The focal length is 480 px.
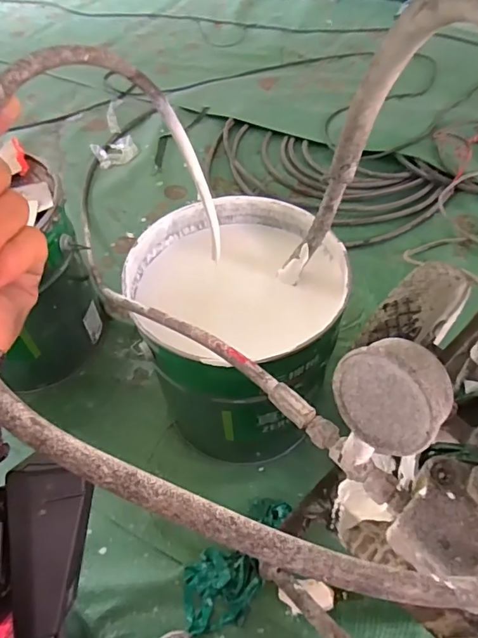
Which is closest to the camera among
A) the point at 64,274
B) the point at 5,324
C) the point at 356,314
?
the point at 5,324

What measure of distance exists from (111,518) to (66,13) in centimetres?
202.3

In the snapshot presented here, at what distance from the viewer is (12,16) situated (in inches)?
74.77

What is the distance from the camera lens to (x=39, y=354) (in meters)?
0.814

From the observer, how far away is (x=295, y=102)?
1.391 meters

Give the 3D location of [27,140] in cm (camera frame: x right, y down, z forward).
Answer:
(-61.5, -51.9, 139.2)

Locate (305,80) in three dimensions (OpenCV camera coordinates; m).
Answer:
(0.217, -0.780, 1.569)

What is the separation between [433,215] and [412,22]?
79.7cm

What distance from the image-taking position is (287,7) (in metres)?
1.820

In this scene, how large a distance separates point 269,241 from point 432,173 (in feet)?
2.182

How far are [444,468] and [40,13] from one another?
229.6 centimetres

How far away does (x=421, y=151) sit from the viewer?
121.1cm

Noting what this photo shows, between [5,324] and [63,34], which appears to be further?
[63,34]

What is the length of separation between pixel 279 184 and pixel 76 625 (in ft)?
3.251

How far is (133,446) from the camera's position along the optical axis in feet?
2.660

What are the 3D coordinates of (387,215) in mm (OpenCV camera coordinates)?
(355, -249, 1147)

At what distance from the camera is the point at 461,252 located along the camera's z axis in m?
1.051

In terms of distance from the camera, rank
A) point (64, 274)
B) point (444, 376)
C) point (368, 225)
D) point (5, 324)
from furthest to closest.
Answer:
point (368, 225), point (64, 274), point (444, 376), point (5, 324)

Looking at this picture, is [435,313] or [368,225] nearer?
[435,313]

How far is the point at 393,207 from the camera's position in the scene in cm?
115.4

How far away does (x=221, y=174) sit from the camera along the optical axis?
1.281m

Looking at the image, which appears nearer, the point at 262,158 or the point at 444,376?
the point at 444,376

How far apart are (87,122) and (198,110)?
0.337 m
